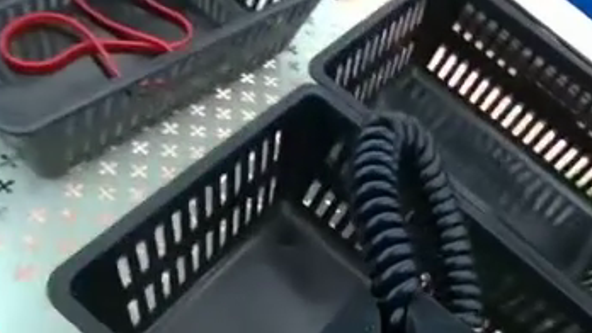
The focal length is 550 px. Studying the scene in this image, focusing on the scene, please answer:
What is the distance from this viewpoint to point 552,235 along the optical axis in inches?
10.02

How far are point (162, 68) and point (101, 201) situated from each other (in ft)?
0.189

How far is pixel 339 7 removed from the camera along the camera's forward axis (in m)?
0.313

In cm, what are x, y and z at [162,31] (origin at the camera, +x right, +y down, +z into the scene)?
(-6.1, -6.2, 26.8)

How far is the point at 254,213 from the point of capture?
21.1cm

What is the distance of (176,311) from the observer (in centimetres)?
19.1

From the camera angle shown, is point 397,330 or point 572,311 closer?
point 397,330

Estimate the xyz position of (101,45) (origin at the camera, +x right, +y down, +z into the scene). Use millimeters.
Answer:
(-83, -51, 249)

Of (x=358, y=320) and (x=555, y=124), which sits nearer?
(x=358, y=320)

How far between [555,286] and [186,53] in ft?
0.481

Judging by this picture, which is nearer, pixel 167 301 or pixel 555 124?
pixel 167 301

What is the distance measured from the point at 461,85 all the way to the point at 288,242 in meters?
0.131

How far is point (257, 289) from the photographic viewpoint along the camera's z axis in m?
0.201

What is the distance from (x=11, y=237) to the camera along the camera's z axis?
0.195 metres

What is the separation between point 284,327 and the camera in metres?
0.194

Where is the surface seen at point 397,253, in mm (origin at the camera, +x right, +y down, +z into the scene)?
(19, 16, 100)

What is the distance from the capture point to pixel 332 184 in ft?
0.697

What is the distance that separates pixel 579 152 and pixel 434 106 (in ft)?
0.245

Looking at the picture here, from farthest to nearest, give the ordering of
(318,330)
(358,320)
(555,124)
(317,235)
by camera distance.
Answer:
(555,124), (317,235), (318,330), (358,320)

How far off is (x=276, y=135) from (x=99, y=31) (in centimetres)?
11.4

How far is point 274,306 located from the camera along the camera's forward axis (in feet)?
0.651

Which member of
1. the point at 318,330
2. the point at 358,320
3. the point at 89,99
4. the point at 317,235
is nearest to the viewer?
the point at 358,320

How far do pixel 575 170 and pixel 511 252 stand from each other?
0.372ft
